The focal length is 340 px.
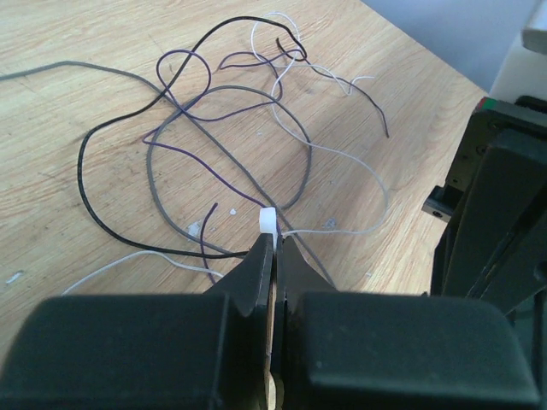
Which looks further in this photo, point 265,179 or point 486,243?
point 265,179

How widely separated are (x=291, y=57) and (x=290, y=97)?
0.230ft

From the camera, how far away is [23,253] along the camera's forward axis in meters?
0.195

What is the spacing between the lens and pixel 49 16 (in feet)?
0.965

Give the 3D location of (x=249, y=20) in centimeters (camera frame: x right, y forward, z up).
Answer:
(-3.1, 41.2, 23.0)

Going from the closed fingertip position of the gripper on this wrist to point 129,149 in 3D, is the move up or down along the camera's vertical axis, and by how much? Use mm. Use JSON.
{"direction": "up", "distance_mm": 62}

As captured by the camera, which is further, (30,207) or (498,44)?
(498,44)

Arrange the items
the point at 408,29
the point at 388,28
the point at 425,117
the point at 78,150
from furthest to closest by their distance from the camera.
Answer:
the point at 408,29
the point at 388,28
the point at 425,117
the point at 78,150

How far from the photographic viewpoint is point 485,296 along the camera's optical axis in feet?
0.472

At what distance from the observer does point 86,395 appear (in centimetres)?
2.9

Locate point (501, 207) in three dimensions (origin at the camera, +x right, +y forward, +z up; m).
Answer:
(0.089, 0.129, 0.000)

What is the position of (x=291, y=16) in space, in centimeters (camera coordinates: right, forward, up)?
(2.3, 45.3, 25.9)

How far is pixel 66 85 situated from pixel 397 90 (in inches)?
15.23

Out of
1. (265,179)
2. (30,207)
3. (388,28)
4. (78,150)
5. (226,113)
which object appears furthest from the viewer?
(388,28)

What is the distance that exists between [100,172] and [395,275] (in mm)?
249

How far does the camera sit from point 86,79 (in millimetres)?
276

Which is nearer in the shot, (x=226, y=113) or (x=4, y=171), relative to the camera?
(x=4, y=171)

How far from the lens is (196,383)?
0.029 m

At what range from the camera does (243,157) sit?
294mm

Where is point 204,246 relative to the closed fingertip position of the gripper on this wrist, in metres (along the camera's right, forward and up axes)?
(-0.043, 0.089, -0.011)

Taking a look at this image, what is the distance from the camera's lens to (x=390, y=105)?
42.3 centimetres

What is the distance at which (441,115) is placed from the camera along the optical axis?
0.456 meters

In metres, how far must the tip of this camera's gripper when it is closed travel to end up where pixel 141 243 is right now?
0.110

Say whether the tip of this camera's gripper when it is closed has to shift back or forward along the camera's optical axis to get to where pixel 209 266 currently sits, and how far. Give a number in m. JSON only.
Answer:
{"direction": "forward", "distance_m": 0.083}

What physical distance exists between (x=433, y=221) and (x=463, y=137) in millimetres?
218

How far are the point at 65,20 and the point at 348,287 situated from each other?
1.115 feet

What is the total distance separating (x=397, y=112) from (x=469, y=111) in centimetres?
15.4
